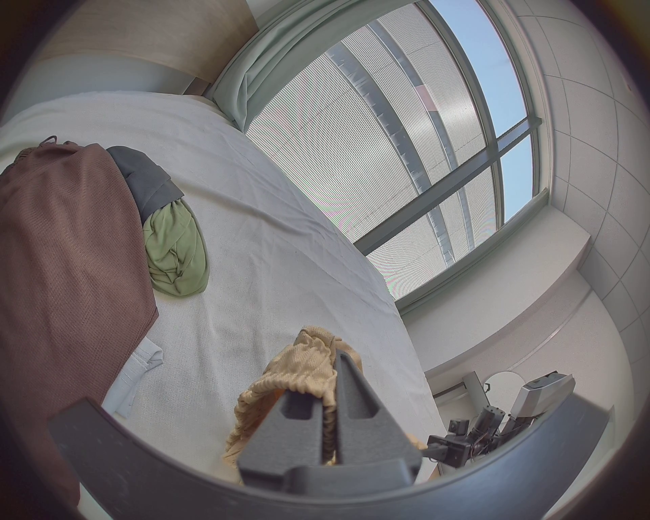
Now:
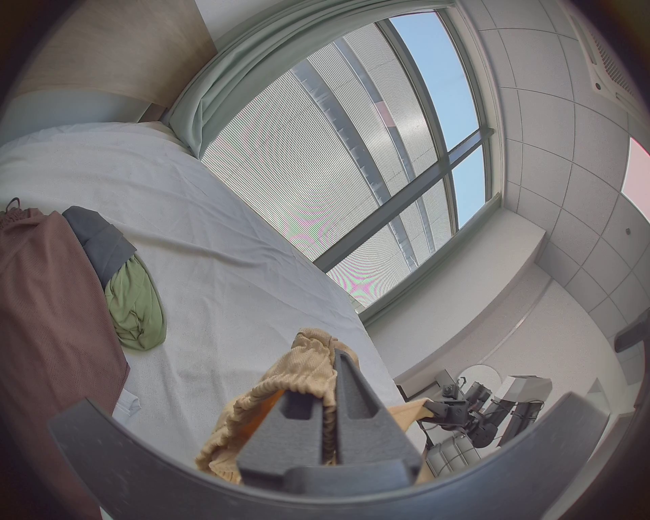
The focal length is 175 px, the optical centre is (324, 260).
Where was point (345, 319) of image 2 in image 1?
[383, 303]
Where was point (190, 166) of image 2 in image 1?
[235, 137]
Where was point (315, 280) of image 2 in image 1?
[355, 260]
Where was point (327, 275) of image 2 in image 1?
[366, 258]
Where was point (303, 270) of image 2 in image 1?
[344, 248]
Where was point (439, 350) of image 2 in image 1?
[472, 349]
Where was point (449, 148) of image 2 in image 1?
[497, 135]
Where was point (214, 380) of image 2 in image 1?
[255, 340]
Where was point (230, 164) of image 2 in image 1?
[275, 138]
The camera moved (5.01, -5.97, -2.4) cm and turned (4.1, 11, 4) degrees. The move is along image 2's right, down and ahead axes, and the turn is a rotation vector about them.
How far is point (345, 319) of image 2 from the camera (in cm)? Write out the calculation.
In image 1: (383, 303)
Lens distortion: small
Without the rotation = (383, 303) rotated by (-4.1, -11, -4) degrees = (351, 311)
Shift in y = 311 - 319 = -8 px, too small to triangulate
Depth by eye ≈ 111.5 cm
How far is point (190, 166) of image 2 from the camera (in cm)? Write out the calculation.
In image 1: (235, 137)
Lens distortion: too large to triangulate
Depth by eye ≈ 63.4 cm
